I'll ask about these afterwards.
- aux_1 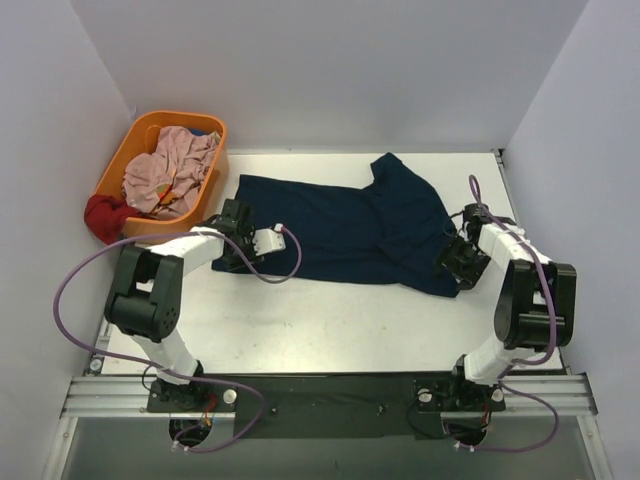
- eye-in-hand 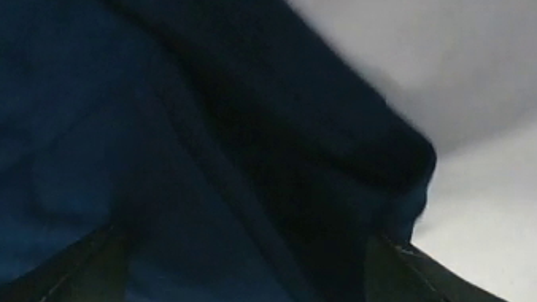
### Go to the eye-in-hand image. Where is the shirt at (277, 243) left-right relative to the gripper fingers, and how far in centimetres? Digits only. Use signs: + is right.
0.8

